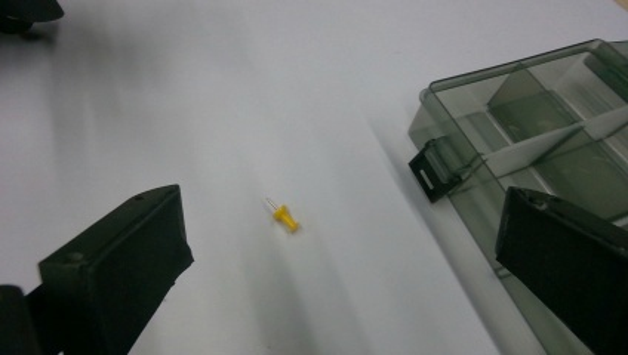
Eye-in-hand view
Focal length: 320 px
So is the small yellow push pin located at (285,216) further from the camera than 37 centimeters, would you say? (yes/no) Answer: no
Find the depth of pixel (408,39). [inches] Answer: roughly 9.9 inches
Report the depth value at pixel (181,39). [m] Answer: roughly 0.235 meters
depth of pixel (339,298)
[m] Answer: roughly 0.156 meters
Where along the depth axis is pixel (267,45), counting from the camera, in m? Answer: roughly 0.238 meters
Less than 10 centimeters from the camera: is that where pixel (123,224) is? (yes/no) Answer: yes
